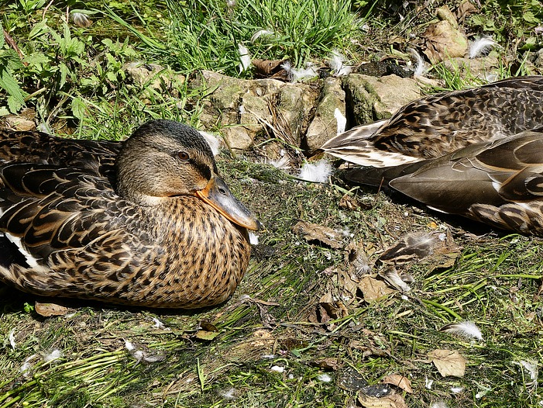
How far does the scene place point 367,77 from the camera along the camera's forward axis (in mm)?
5098

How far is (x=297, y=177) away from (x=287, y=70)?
2.83 feet

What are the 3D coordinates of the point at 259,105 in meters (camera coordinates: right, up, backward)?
(-0.07, 0.58, -5.12)

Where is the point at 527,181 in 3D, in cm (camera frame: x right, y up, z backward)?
(130, 11, -428)

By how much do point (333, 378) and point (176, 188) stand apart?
1.13m

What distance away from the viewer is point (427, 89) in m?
5.18

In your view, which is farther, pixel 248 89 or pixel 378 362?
pixel 248 89

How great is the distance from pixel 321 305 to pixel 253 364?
1.46ft

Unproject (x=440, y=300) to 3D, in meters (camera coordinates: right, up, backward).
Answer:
(0.82, -0.47, -4.17)

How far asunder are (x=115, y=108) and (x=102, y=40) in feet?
1.86

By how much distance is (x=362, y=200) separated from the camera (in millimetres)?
4698

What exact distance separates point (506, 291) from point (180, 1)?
120 inches

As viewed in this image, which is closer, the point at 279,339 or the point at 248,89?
the point at 279,339

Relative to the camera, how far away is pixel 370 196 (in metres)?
4.71

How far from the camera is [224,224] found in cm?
409

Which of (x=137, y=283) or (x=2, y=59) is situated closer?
(x=137, y=283)

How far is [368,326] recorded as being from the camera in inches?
159

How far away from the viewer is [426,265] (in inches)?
171

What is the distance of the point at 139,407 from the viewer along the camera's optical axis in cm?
380

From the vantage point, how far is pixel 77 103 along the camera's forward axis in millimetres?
5061

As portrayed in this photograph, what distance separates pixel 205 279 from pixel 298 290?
0.51m
